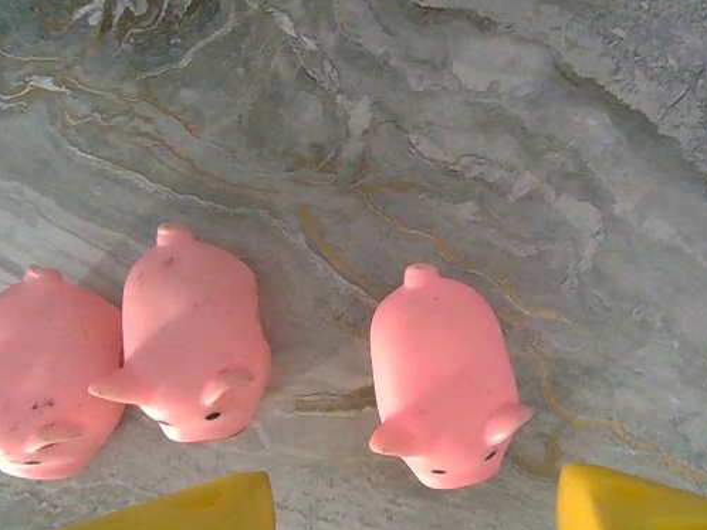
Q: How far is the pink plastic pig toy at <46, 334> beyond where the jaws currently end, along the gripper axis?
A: The approach-axis offset between the TCP and the pink plastic pig toy at <46, 334> is 0.034 meters.
